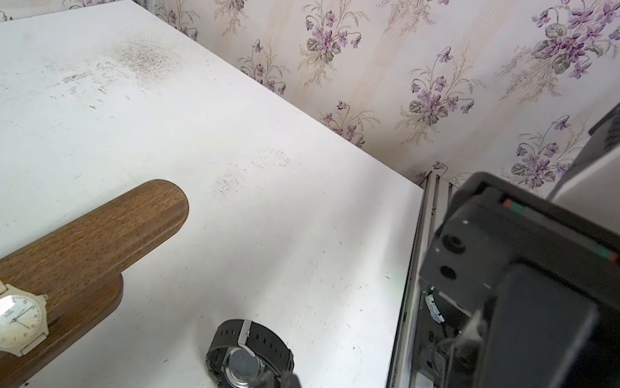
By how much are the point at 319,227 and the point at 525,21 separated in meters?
0.442

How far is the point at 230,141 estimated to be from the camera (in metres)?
0.506

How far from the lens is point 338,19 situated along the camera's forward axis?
0.630 meters

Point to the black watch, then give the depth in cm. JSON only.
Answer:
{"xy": [242, 367], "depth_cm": 28.3}

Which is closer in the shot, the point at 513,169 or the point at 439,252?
the point at 439,252

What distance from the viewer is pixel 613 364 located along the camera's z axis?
0.285 feet

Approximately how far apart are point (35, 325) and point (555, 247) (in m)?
0.261

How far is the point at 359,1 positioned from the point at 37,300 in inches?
24.52

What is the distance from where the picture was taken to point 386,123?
69.4cm

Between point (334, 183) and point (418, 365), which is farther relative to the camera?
point (334, 183)

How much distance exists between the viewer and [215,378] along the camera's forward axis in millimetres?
281

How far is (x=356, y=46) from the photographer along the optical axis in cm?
64.3

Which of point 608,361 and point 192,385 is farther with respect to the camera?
point 192,385

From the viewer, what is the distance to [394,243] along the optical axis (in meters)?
0.512

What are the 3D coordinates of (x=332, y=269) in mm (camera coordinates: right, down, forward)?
(27, 93, 427)

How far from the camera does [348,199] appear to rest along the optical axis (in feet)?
1.754

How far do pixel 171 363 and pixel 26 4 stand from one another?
623 mm

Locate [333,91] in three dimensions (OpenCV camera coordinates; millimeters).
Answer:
(45, -200, 699)
